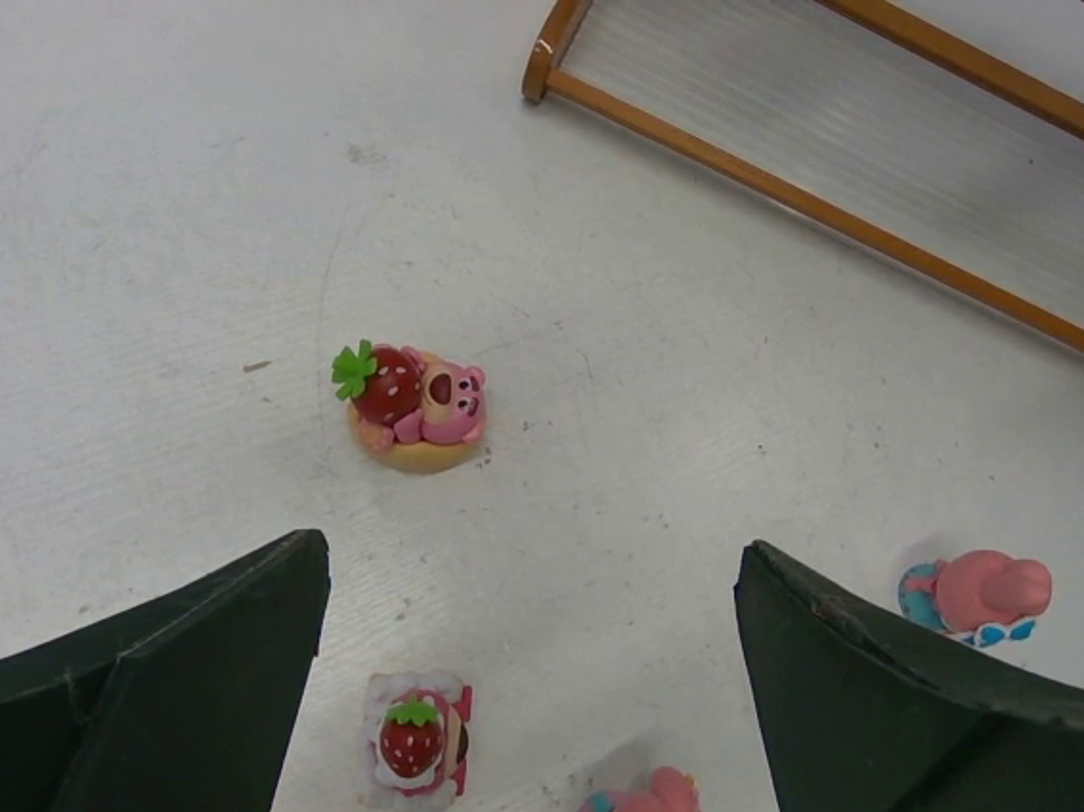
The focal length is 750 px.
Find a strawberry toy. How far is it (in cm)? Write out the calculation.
Location: (377, 377)
Opposite edges: (343, 351), (412, 409)
Size in the image = sqrt((412 - 343)^2 + (409 - 351)^2) = 90 px
Physical size: about 3.6 cm
Distance = focal length * physical size / size in the image = 750 * 3.6 / 90 = 30.0 cm
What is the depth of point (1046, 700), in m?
0.072
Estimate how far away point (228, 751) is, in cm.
10.5
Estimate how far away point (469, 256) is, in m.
0.384
